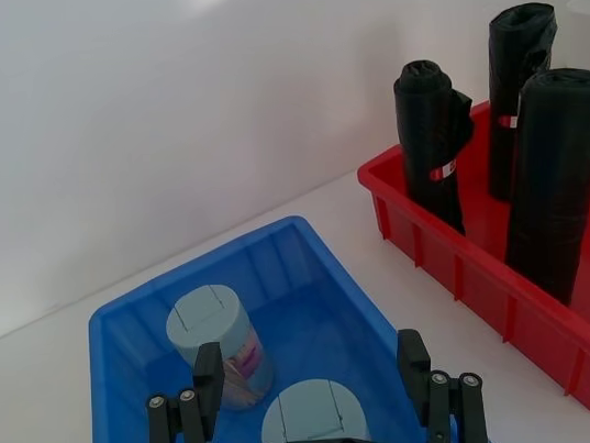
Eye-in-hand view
the spot at pixel 103,132 depth from viewpoint = 36.9 cm
the spot at pixel 299,95 depth value = 43.0 cm
the spot at pixel 429,174 → the spot at pixel 491,379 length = 14.3 cm
